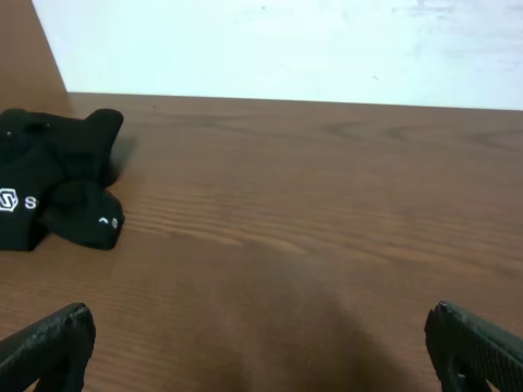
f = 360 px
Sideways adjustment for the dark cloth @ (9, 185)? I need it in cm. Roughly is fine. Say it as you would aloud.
twenty-five centimetres to the left
